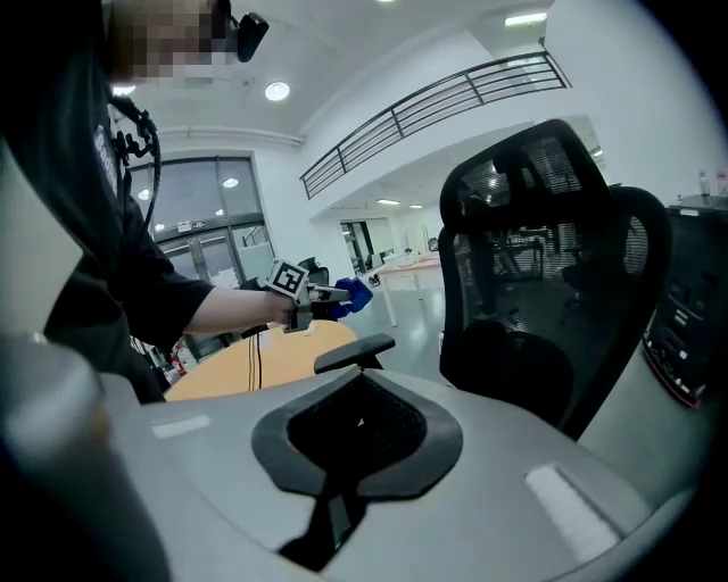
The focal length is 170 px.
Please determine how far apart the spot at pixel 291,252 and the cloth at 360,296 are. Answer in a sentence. Taking depth into account, the spot at pixel 291,252 and the cloth at 360,296 are 4349 millimetres apart.
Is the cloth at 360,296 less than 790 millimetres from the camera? Yes
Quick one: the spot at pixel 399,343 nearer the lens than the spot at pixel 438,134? Yes
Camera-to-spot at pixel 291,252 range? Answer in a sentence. The distance from the camera to the spot at pixel 291,252 comes out to 4267 millimetres.
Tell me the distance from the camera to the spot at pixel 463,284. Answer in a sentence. Along the camera's viewing axis, the spot at pixel 463,284 is 422 millimetres out.
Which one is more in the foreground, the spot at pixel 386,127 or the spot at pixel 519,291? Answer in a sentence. In the depth comparison of the spot at pixel 386,127 and the spot at pixel 519,291, the closer one is the spot at pixel 519,291.
